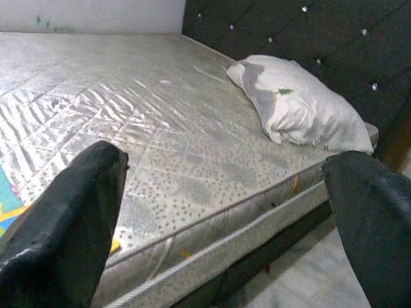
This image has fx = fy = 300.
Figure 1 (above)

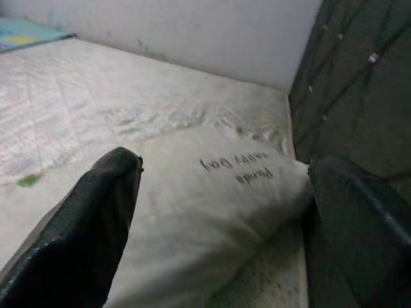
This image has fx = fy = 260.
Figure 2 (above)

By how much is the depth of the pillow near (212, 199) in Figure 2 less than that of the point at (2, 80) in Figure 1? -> 54.5 cm
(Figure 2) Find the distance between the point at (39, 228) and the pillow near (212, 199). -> roughly 31.8 cm
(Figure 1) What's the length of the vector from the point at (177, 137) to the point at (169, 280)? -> roughly 39.0 cm
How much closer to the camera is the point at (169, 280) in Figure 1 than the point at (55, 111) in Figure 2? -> 20.3 cm
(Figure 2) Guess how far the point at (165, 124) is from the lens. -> roughly 81.4 cm
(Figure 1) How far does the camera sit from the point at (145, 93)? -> roughly 103.9 cm
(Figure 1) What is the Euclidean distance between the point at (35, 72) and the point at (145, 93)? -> roughly 36.9 cm
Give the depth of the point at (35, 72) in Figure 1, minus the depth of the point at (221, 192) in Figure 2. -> 62.8 cm
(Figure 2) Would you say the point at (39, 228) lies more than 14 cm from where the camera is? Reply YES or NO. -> NO
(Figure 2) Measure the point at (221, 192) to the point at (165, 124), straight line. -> roughly 47.9 cm
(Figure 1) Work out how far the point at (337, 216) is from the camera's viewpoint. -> roughly 9.9 cm
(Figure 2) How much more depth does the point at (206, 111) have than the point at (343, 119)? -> roughly 43.6 cm
